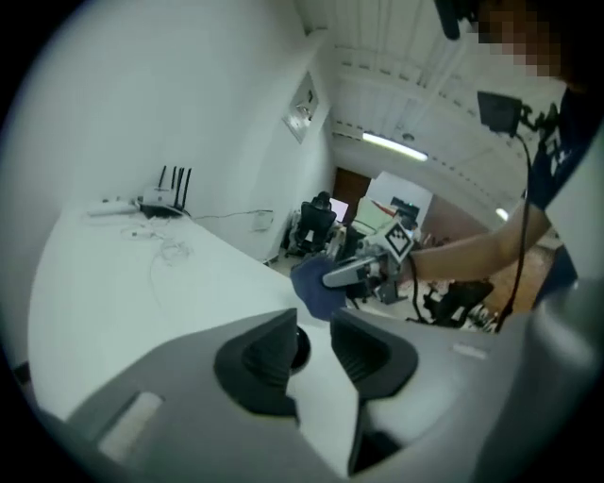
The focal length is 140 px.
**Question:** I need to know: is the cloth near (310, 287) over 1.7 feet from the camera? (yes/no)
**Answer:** no

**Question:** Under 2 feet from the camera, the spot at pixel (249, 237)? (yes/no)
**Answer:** no

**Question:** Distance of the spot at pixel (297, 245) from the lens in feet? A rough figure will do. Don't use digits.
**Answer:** seven feet

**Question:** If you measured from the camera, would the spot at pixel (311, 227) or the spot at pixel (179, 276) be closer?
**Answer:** the spot at pixel (179, 276)

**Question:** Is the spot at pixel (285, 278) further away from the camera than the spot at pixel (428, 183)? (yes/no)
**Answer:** no

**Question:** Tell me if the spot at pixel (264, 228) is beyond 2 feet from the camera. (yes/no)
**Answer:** yes

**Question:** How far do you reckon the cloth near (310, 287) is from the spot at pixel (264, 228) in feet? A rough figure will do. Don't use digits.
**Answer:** four feet

